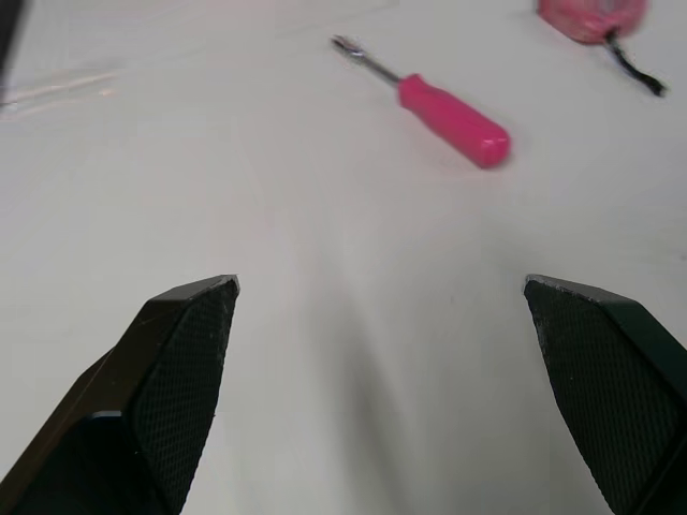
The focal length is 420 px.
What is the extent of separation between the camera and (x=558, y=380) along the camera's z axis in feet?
0.285

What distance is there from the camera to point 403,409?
16.5 cm

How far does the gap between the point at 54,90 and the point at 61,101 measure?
20mm

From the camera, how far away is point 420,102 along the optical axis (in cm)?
24.8

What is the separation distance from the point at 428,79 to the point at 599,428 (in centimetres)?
25.3

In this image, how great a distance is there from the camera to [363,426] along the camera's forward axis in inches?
6.43

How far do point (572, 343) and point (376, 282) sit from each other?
0.395 ft

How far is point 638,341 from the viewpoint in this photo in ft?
0.213

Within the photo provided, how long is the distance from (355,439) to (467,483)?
0.140 ft

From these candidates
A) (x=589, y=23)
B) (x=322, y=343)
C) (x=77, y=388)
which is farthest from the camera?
(x=589, y=23)

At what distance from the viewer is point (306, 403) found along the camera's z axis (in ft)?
0.554

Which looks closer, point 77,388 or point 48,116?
point 77,388

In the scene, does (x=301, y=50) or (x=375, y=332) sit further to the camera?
(x=301, y=50)

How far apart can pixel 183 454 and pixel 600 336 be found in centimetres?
7.4

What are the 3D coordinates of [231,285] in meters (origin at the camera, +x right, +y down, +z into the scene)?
(-0.027, 0.007, 0.098)

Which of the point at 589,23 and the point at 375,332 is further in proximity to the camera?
the point at 589,23

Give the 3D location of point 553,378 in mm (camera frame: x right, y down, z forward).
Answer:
(44, 26, 89)

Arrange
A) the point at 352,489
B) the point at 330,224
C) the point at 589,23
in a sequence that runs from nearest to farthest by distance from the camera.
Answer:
the point at 352,489 → the point at 330,224 → the point at 589,23

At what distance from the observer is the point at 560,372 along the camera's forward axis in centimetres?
8.6

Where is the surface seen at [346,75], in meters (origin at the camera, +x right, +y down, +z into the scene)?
(-0.001, -0.124, 0.290)

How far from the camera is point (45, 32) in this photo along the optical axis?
381 millimetres

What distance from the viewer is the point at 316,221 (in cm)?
22.2

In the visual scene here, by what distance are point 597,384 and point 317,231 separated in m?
0.161
